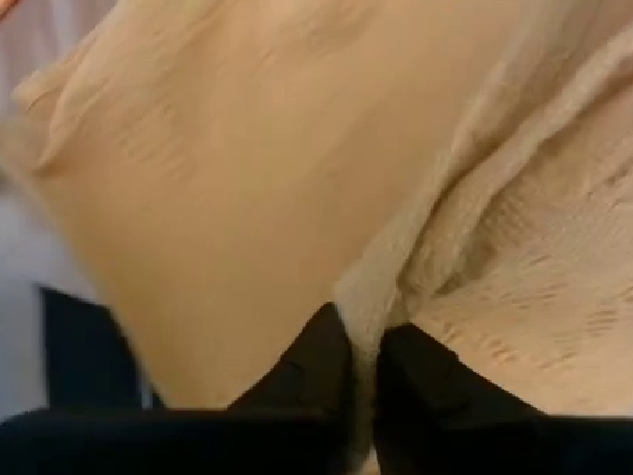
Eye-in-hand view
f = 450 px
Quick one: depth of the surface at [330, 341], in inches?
Looks like 3.2in.
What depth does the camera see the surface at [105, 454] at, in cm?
3.4cm.
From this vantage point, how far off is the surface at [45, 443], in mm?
34mm or so.
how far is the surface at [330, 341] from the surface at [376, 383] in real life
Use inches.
approx 0.5in
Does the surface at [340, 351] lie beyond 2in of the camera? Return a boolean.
True
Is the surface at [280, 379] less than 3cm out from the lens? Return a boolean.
False
